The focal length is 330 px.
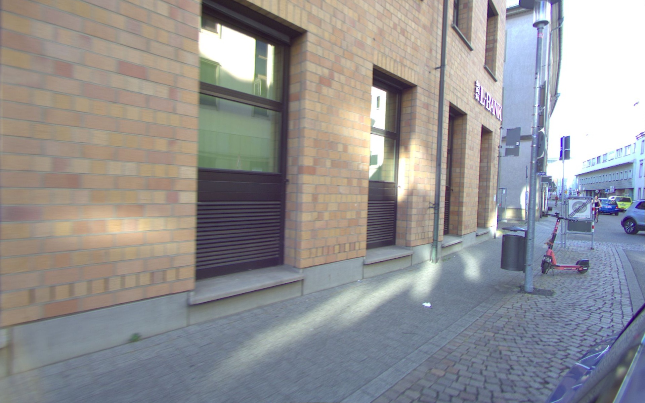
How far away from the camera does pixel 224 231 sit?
13.6 ft

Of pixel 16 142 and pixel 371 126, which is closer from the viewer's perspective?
pixel 16 142

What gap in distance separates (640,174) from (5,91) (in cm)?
6255

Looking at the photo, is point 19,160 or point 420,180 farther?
point 420,180

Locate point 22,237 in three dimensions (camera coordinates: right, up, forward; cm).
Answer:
(-225, -30, 254)

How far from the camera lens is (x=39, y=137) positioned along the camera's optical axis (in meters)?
2.59

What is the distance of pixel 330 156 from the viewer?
4930mm

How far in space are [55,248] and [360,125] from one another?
4.20 meters

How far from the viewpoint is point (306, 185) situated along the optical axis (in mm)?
4594

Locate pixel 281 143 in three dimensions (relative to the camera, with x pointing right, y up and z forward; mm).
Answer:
(-516, 731, 4721)

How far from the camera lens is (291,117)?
187 inches

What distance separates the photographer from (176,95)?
332cm

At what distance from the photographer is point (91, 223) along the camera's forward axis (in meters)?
2.86

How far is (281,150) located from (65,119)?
8.31ft

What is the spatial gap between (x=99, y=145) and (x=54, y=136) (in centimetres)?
31

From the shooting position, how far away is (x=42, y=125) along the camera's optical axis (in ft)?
8.55

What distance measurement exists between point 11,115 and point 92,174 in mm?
646

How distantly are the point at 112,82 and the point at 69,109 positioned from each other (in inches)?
16.3

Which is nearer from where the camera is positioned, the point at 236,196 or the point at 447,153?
the point at 236,196

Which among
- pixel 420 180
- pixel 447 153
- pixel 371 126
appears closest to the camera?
pixel 371 126

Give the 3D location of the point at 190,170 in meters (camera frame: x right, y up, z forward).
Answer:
(-1.33, 0.27, 3.46)

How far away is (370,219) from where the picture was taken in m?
6.25

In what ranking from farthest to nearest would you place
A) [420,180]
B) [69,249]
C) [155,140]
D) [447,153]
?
[447,153]
[420,180]
[155,140]
[69,249]
